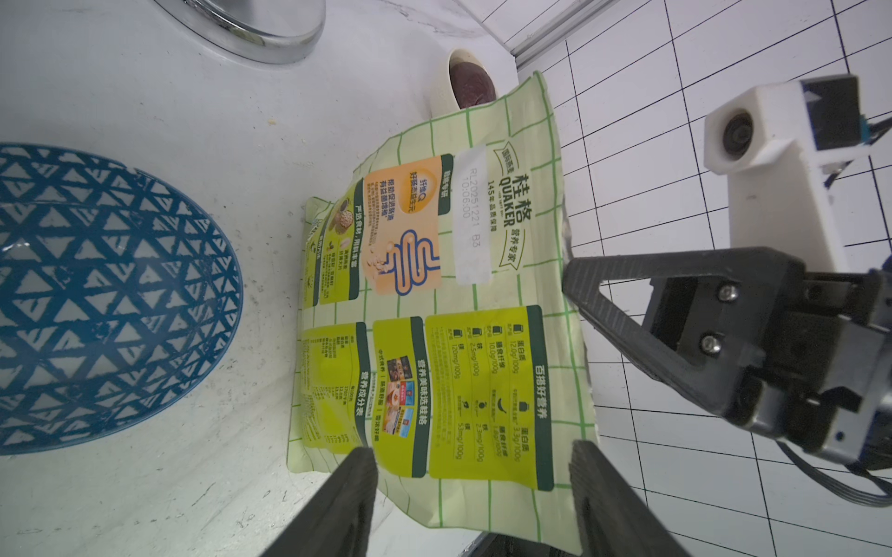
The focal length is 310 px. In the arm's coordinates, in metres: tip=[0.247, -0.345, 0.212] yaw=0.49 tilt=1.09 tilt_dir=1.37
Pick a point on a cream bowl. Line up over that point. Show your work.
Cream bowl: at (462, 81)
Going straight down, the gripper lands at: (457, 455)
Offset right in the image ~ 0.148 m
Offset up in the image ~ 0.331 m
Image right, in the arm's axes = (cos(yaw), sin(yaw)) = (cos(0.49), sin(0.49)) = (0.882, 0.471)
Image up, in the arm's axes = (-sin(yaw), cos(yaw)) = (-0.471, 0.882)
Move = offset right * image right + offset up * image up = 0.148 * (0.882, 0.471) + 0.331 * (-0.471, 0.882) = (-0.025, 0.362) m
Target = tip + move = (0.247, -0.345) + (-0.025, 0.362) = (0.222, 0.017) m
Distance to move = sqrt((-0.025)**2 + 0.362**2) = 0.363 m
Lined up already (within 0.02 m)? 0.363 >= 0.02, so no
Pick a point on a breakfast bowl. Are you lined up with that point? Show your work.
Breakfast bowl: at (95, 289)
Going straight down, the gripper lands at: (457, 455)
Offset right in the image ~ -0.079 m
Offset up in the image ~ 0.064 m
Image right, in the arm's axes = (cos(yaw), sin(yaw)) = (cos(0.49), sin(0.49)) = (0.882, 0.471)
Image up, in the arm's axes = (-sin(yaw), cos(yaw)) = (-0.471, 0.882)
Move = offset right * image right + offset up * image up = -0.079 * (0.882, 0.471) + 0.064 * (-0.471, 0.882) = (-0.100, 0.019) m
Target = tip + move = (0.247, -0.345) + (-0.100, 0.019) = (0.147, -0.326) m
Distance to move = sqrt((-0.100)**2 + 0.019**2) = 0.102 m
Lined up (within 0.02 m)? 0.102 >= 0.02, so no
